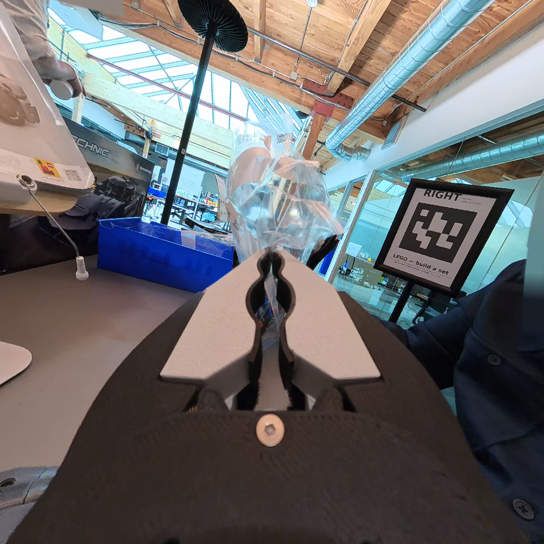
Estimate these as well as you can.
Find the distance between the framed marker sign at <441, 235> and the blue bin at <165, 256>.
76.6 centimetres

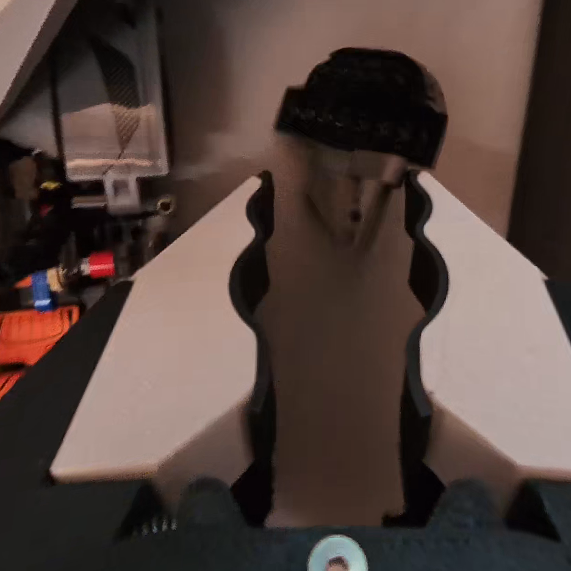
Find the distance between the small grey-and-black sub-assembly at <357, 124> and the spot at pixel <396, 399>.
11.0 centimetres

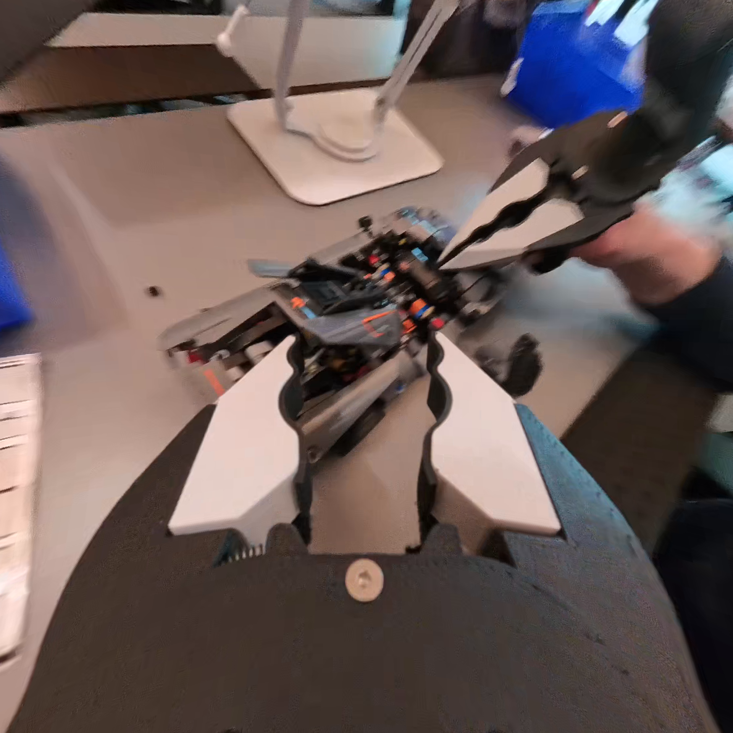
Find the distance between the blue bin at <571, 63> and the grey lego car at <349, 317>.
61.4 centimetres

